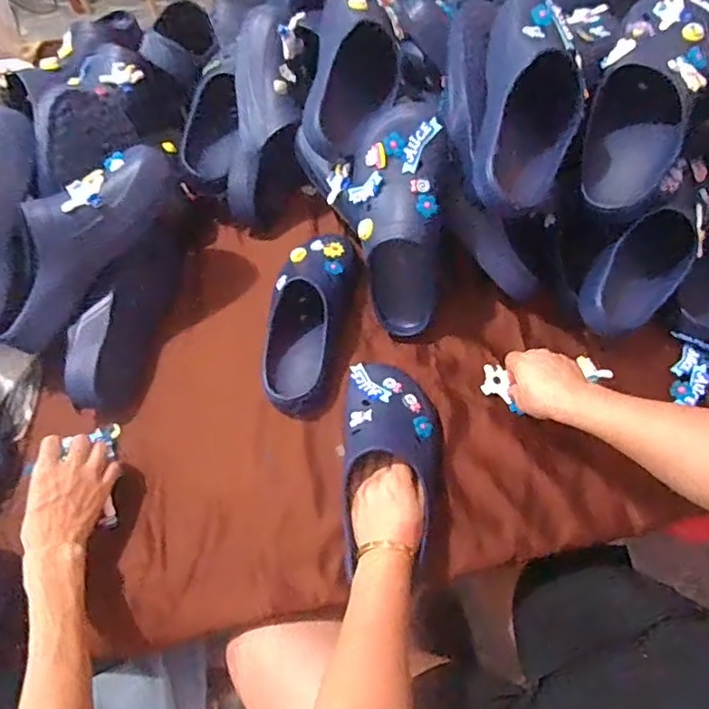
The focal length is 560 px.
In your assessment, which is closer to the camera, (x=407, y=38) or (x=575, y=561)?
(x=575, y=561)

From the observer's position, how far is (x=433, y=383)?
0.705 m

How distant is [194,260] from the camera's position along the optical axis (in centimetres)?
85.0

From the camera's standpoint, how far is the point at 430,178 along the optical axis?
0.620 m

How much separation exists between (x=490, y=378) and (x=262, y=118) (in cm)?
48.3

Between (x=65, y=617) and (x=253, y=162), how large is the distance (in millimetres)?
597

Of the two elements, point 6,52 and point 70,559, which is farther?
point 6,52

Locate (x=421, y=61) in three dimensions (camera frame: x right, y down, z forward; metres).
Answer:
(0.096, -0.410, 0.770)

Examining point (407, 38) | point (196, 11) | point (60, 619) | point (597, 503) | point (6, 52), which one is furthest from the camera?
point (6, 52)

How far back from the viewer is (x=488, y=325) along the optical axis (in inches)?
29.52

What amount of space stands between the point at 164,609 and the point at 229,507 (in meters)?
0.119

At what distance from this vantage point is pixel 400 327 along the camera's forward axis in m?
0.751

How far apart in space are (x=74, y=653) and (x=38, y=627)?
43 millimetres

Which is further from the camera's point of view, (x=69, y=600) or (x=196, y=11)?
(x=196, y=11)

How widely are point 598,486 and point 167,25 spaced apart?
37.54 inches

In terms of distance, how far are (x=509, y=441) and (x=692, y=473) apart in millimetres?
240

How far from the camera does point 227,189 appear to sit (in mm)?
826

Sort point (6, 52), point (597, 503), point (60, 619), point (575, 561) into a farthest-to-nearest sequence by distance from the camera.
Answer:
1. point (6, 52)
2. point (575, 561)
3. point (597, 503)
4. point (60, 619)

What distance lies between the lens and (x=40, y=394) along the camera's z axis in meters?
0.775

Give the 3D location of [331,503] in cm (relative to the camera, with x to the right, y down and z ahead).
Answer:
(-2.3, 17.2, 65.0)

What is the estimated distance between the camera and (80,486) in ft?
2.017

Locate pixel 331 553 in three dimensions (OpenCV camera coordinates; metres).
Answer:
(-0.022, 0.219, 0.623)

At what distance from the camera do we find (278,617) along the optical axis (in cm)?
60.9
